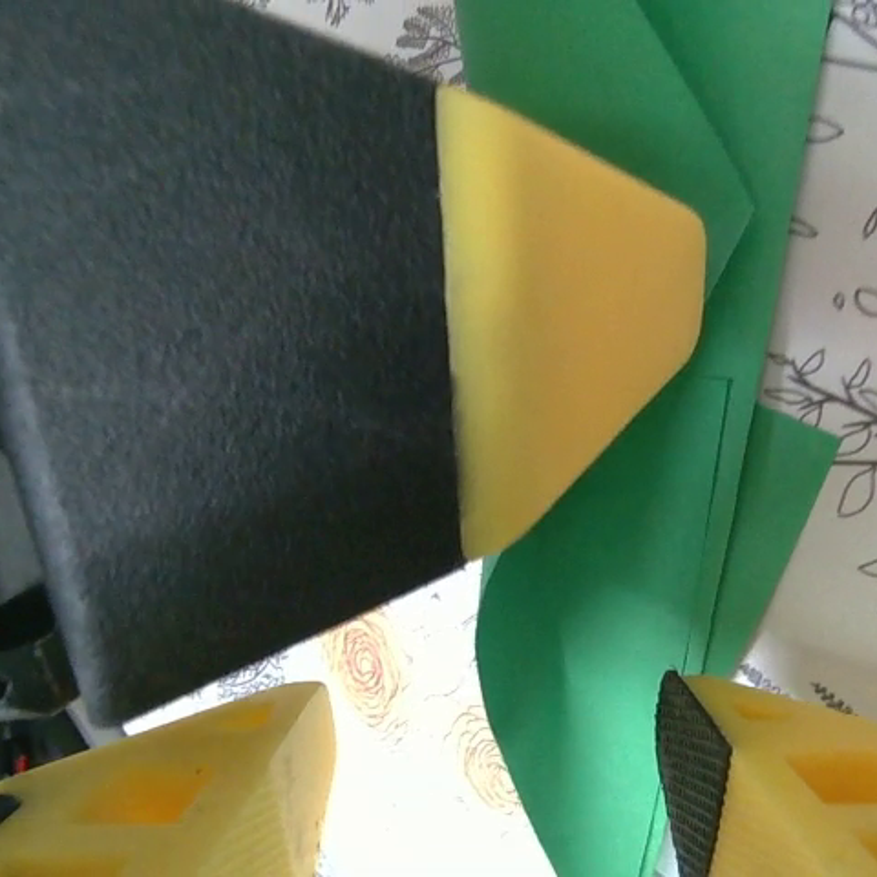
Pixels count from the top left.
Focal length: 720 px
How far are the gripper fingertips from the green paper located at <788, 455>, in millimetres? 51
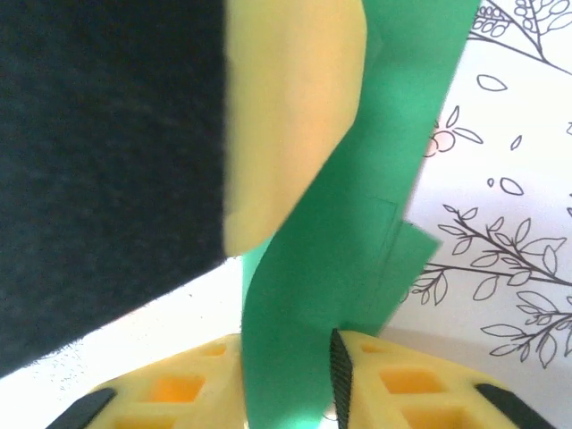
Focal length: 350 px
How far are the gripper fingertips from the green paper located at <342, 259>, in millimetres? 27
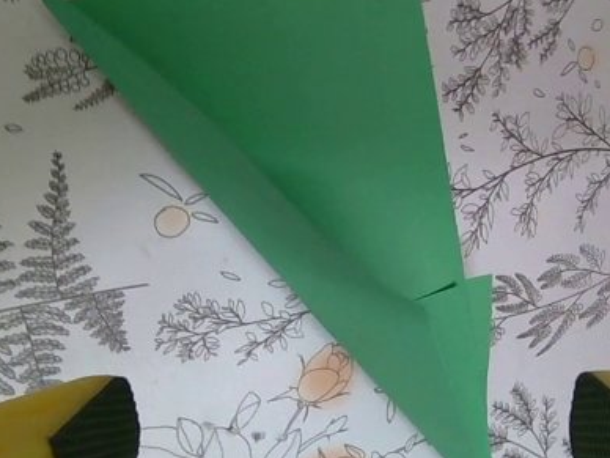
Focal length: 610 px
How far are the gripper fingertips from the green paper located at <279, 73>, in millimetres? 88
